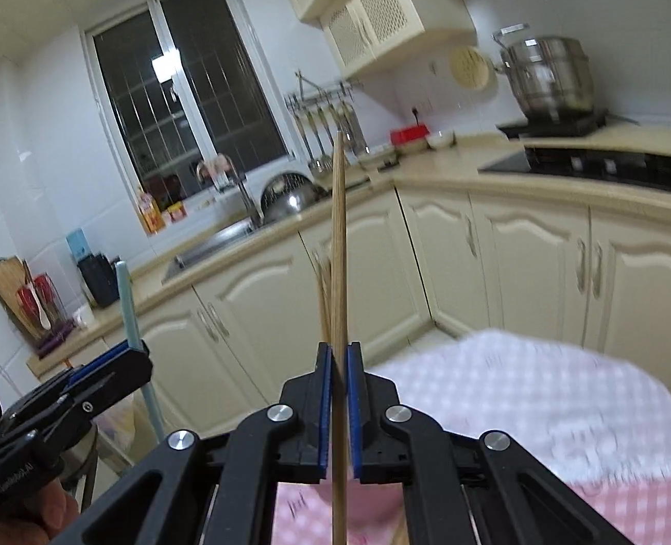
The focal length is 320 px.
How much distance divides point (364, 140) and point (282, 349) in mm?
1217

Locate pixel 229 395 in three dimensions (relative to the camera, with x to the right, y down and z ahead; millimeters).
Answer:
(-434, 501, 1180)

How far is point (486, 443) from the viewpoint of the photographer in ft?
0.211

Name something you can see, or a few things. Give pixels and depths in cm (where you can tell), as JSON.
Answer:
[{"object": "pink checked tablecloth", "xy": [543, 408], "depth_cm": 26.7}, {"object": "single wooden chopstick", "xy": [338, 264]}]

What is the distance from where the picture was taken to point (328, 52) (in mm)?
1486

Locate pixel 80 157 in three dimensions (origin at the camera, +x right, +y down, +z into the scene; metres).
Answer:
(-1.278, -0.575, 1.131)

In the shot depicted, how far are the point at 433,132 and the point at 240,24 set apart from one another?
1.267 metres

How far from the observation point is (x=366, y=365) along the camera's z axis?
4.592ft

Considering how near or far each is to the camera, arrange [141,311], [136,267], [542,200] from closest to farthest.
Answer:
1. [542,200]
2. [141,311]
3. [136,267]

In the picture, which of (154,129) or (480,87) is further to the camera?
(154,129)

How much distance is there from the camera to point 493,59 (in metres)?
1.001

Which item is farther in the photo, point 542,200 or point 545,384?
point 542,200

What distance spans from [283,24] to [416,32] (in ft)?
2.831

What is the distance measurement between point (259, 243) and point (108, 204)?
923 millimetres

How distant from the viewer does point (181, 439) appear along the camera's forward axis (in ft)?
0.210

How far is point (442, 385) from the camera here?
0.366m

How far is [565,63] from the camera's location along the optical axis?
536 mm

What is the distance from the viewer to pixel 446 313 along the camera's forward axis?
1.344 m
